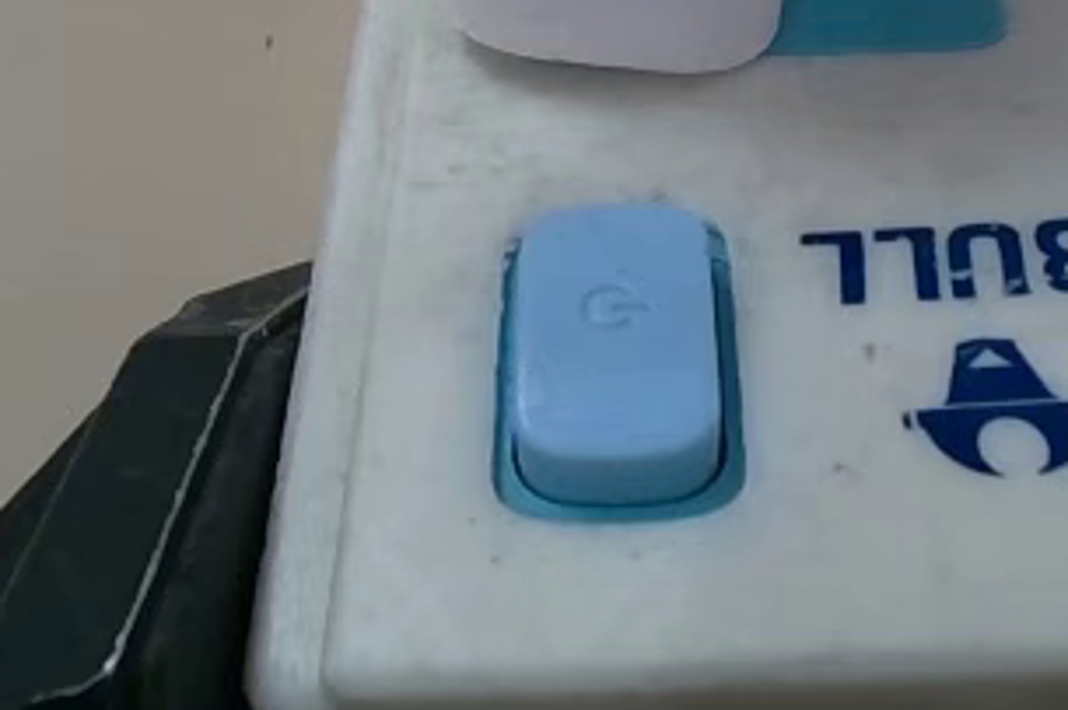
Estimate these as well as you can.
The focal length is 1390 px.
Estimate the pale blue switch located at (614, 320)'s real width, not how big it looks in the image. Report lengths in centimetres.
Looks like 1.1 cm.
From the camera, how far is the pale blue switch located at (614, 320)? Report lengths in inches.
Maybe 2.8 in.
